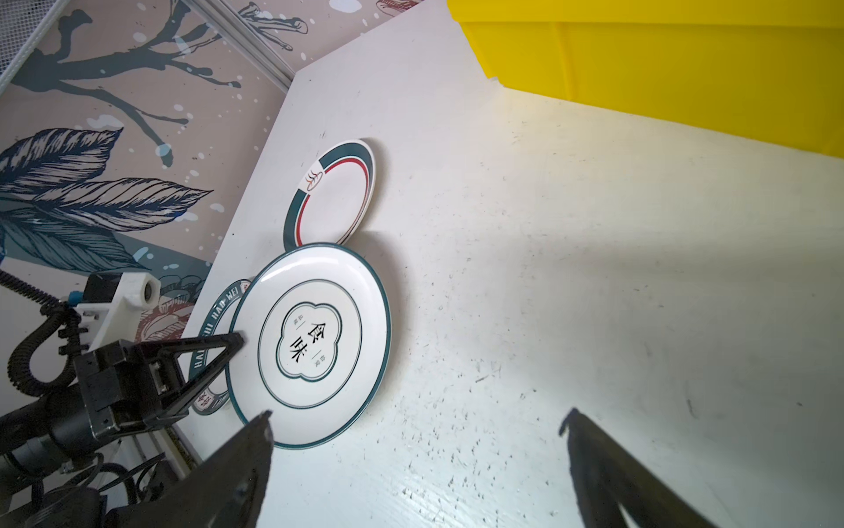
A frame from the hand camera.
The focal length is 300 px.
Compared to the top plate at (329, 204), is the yellow plastic bin at (736, 67) more to the left or to the right in this photo?
[1] right [2] left
Answer:
1
The yellow plastic bin at (736, 67) is fixed in place. Closer to the camera or farther from it: which way does the top plate at (329, 204) have to go to reach it?
[1] closer [2] farther
Answer:
1
Select up or down. In the frame, which way is the yellow plastic bin at (736, 67) from the top plate at (329, 204)?
[1] down [2] up
Answer:
2
